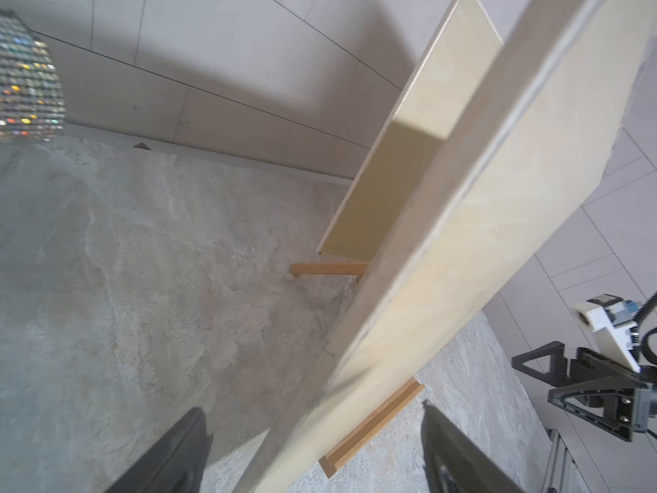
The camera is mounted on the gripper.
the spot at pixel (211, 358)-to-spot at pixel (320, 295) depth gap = 5 inches
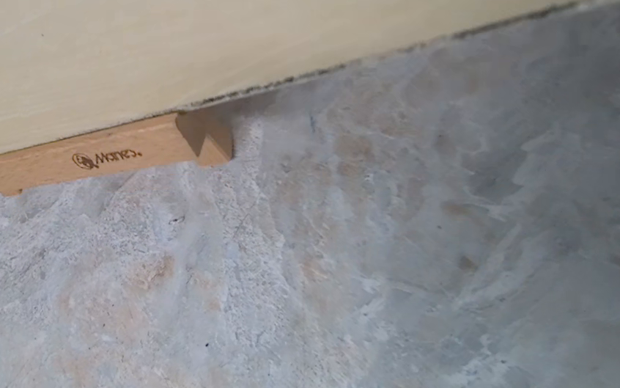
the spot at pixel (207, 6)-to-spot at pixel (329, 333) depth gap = 3 inches
